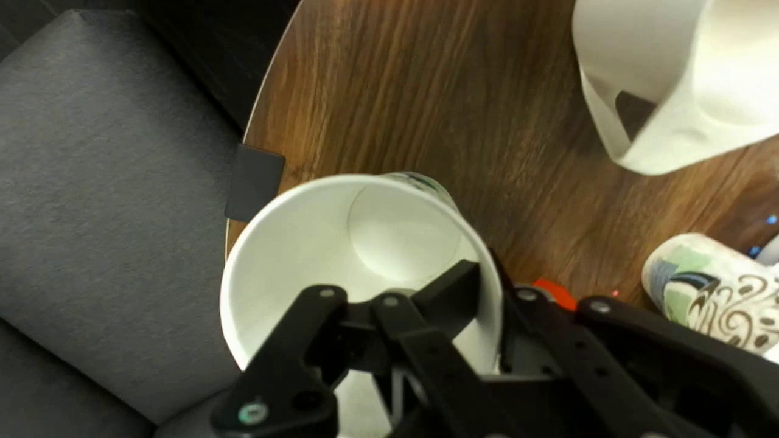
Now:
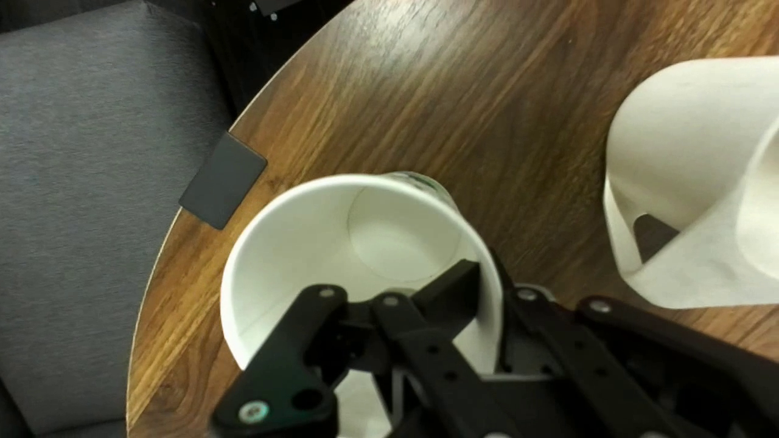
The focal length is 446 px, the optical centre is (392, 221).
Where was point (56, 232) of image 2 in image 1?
[99, 258]
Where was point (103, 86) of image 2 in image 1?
[77, 111]
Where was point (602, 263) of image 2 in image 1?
[596, 141]
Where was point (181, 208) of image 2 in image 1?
[228, 218]
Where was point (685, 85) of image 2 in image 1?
out of view
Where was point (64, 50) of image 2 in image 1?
[26, 89]
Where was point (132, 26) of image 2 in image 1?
[75, 41]
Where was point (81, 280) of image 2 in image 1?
[139, 291]
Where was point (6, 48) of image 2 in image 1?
out of view
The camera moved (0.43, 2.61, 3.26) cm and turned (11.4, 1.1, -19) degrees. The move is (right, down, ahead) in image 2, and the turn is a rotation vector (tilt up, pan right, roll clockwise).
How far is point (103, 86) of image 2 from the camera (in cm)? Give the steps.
In image 1: (77, 111)
Lens distortion: small
Corrected for the turn = (77, 111) rotated by (-11.4, -1.1, 19) degrees = (117, 106)
Shift in y = 106 - 86 = 20 px
Pixels from centre = 106 - 221 = -115 px
Depth = (focal length * move down - pixels from centre * move ahead) / shift = (446 * 2.61 - (-115) * 3.26) / 20 = (1164.06 - (-374.9)) / 20 = 1538.96 / 20 = 76.9 cm
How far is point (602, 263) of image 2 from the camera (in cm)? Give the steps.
In image 1: (596, 141)
Lens distortion: small
Corrected for the turn = (596, 141) rotated by (-11.4, -1.1, 19) degrees = (586, 298)
Shift in y = 298 - 263 = 35 px
Pixels from centre = 298 - 221 = 77 px
Depth = (focal length * move down - pixels from centre * move ahead) / shift = (446 * 2.61 - 77 * 3.26) / 35 = (1164.06 - 251.02) / 35 = 913.04 / 35 = 26.1 cm
